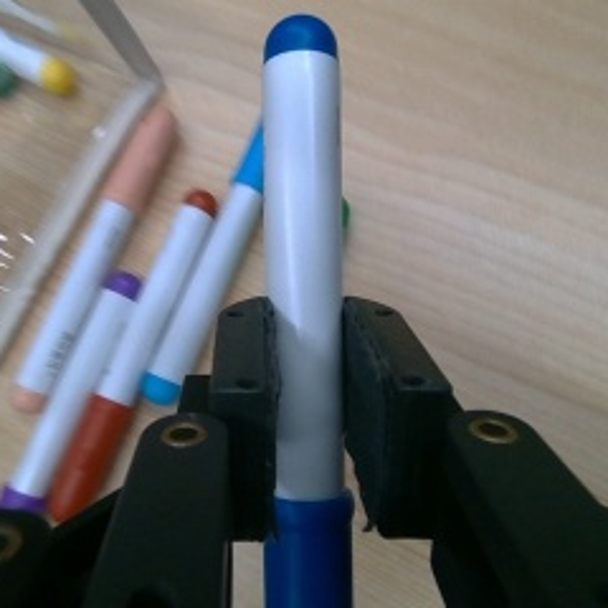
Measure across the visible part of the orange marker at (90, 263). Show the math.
Actual size ≈ 13.4 cm
Edge pixels: (18, 408), (168, 109)
Size in the image = √((168 - 18)² + (408 - 109)²) = 335 px
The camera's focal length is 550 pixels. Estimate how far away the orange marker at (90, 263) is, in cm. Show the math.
Distance from the camera = focal length · actual size / size in the image = 550 · 13.4 / 335 = 22.0 cm
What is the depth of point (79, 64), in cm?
25.8
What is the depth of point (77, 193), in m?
0.234
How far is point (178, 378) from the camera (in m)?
0.202
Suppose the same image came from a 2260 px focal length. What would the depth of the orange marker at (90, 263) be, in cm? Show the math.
Distance from the camera = focal length · actual size / size in the image = 2260 · 13.4 / 335 = 90.4 cm
